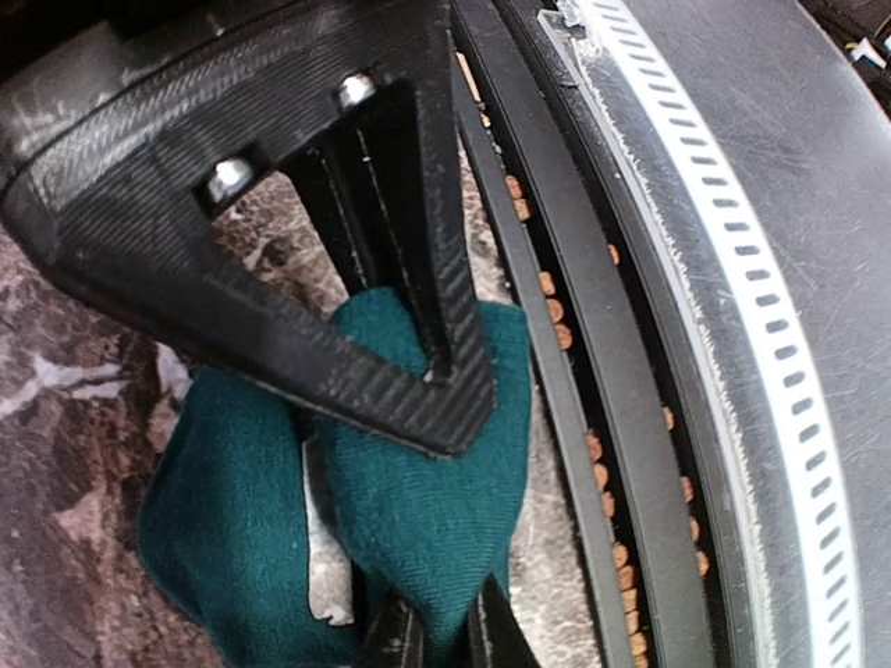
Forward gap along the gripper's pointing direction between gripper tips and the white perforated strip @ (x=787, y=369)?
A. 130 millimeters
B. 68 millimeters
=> B. 68 millimeters
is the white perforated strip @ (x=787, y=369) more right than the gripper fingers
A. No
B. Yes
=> B. Yes
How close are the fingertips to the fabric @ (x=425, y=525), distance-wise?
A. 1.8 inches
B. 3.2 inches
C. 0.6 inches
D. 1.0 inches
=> D. 1.0 inches
